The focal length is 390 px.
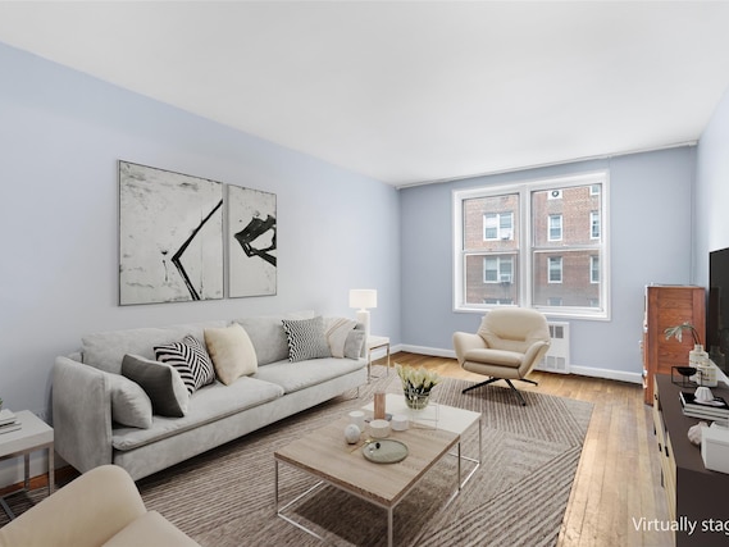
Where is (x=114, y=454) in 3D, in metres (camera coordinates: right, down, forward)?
(-1.36, 0.98, 2.09)

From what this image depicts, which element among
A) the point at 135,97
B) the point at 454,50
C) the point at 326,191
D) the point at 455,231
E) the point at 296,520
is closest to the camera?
the point at 296,520

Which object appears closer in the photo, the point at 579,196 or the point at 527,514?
the point at 527,514

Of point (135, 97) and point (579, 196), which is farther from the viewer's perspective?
point (579, 196)

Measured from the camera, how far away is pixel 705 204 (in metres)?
3.58

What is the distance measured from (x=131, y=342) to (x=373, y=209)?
3.69 meters

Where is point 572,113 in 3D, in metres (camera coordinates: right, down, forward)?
(1.79, -1.38, 3.34)

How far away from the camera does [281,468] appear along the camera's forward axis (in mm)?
2510

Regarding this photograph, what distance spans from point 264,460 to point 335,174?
11.2 feet

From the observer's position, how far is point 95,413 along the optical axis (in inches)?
81.7

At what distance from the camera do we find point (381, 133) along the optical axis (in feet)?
12.6

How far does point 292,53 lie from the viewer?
2420mm

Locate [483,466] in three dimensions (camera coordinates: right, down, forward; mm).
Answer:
(781, 1268, 2532)

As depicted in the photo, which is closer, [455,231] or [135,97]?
[135,97]

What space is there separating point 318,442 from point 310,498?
1.17 feet

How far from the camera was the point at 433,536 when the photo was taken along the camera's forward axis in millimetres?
1884

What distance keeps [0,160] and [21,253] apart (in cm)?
56

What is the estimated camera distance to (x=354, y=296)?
15.6 ft

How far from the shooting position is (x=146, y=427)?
7.14 ft

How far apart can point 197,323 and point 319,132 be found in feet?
6.97

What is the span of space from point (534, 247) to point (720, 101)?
237cm

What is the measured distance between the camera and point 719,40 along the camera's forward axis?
7.54 ft

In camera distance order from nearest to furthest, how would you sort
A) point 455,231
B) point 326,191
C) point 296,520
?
point 296,520 → point 326,191 → point 455,231
